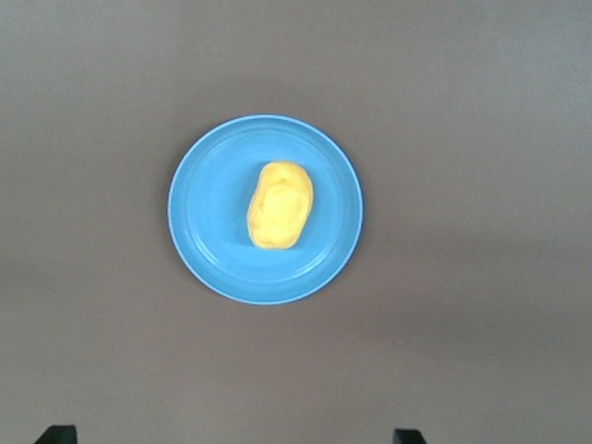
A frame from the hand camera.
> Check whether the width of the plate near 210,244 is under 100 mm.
no
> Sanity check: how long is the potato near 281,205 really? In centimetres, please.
8.8
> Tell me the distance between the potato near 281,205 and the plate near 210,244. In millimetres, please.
101
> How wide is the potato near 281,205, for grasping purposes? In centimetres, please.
5.9
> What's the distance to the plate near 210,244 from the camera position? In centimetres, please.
56.8
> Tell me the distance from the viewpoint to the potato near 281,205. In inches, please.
20.0
